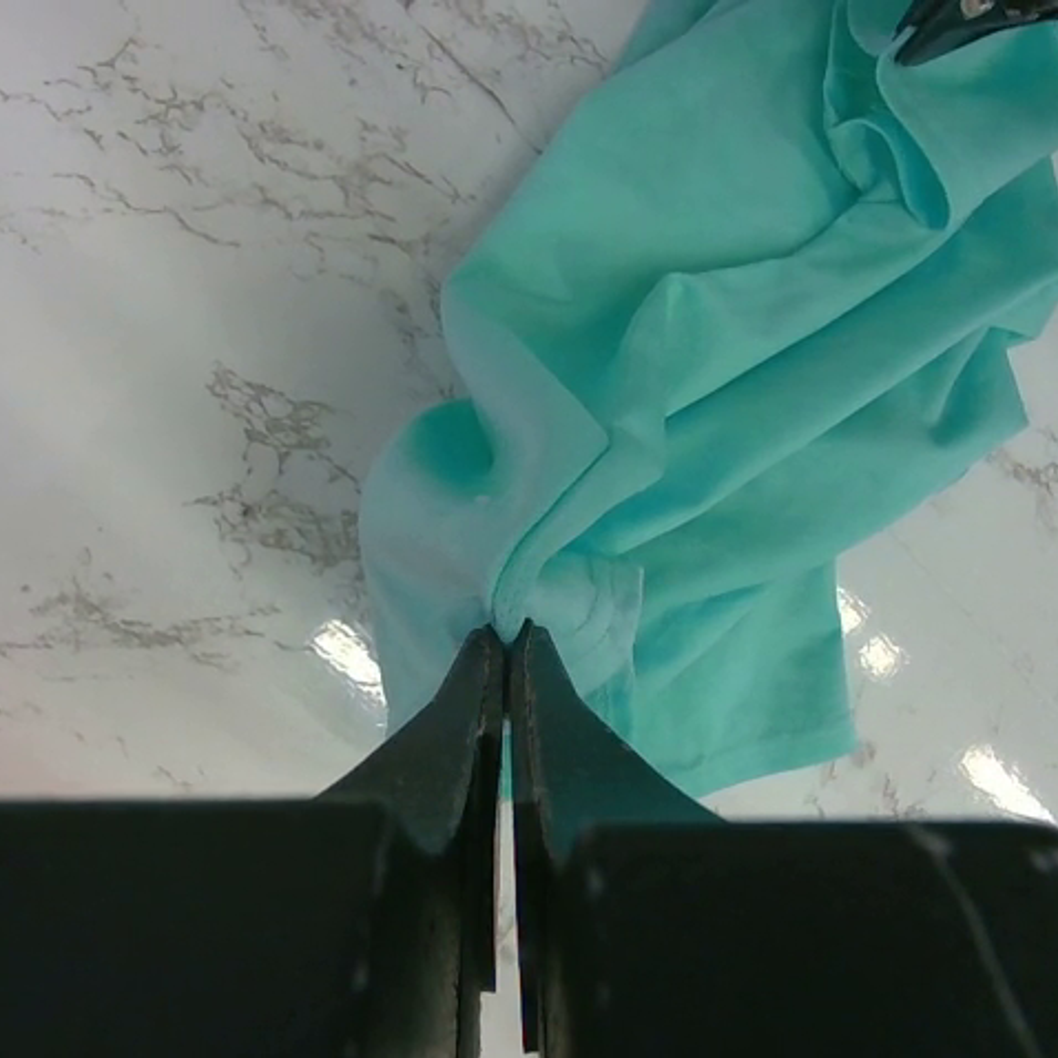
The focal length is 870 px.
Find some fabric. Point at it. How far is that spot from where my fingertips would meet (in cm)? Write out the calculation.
Where the fingertips would meet: at (507, 643), depth ≈ 14.9 cm
Fabric: at (738, 315), depth ≈ 32.2 cm
Ahead = object depth − fingertip depth = 32.2 − 14.9 = 17.3 cm
Right of the fingertips ≈ 8.3 cm
Down from the fingertips ≈ -10.0 cm
Distance = √(ahead² + right² + down²) = √(17.3² + 8.3² + (-10.0)²) = 21.6 cm
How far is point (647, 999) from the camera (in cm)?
3.0
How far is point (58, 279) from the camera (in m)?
0.324
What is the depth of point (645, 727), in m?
0.356
